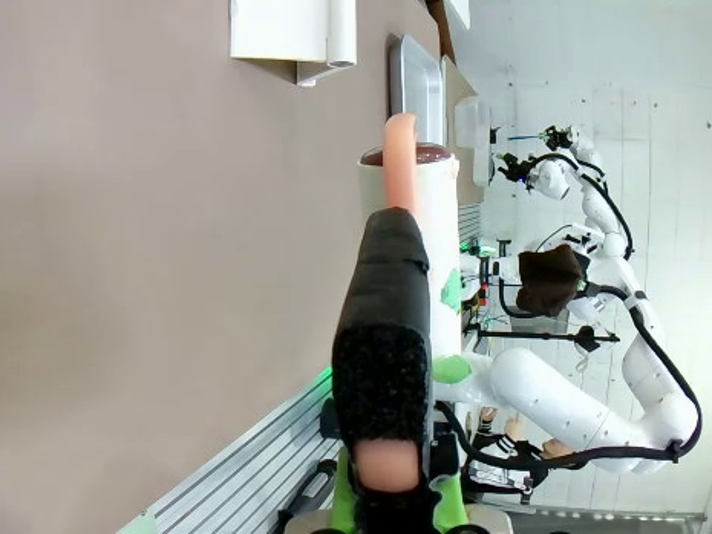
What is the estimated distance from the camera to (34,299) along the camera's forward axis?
272 millimetres

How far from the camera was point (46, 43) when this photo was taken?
0.869 feet

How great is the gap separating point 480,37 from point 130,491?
376.9 centimetres

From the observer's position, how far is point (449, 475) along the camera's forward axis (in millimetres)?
124

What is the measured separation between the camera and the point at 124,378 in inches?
13.51

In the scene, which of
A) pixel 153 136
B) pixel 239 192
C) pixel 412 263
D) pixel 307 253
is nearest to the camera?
pixel 412 263

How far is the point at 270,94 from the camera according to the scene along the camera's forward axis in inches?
20.07

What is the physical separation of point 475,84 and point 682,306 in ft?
6.731

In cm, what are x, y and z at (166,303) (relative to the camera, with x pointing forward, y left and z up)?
(38.4, 13.7, -2.6)

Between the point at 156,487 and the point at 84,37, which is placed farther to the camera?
the point at 156,487

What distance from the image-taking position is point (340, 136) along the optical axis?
26.80 inches

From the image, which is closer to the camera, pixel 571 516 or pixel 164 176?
pixel 164 176

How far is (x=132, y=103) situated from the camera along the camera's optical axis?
13.32 inches

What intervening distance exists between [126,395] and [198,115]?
8.53 inches

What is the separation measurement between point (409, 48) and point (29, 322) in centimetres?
80.7

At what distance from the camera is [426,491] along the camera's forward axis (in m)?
0.109

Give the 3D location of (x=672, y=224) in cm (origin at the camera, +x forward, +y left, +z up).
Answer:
(324.3, -208.3, 30.5)

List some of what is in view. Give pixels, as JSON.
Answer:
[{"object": "white cylindrical container", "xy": [429, 228]}]
